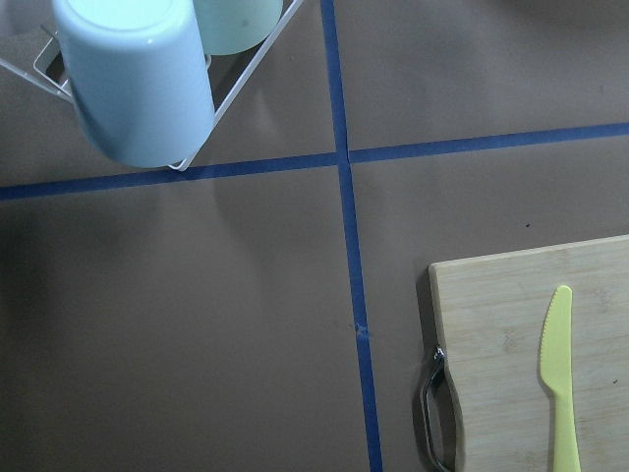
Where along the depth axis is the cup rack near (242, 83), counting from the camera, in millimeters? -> 343
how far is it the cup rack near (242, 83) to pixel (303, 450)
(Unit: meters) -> 0.280
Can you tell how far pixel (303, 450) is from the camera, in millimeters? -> 345
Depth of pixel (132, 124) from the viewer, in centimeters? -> 22.5
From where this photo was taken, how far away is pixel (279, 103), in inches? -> 13.6
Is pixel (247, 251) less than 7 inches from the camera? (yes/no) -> no
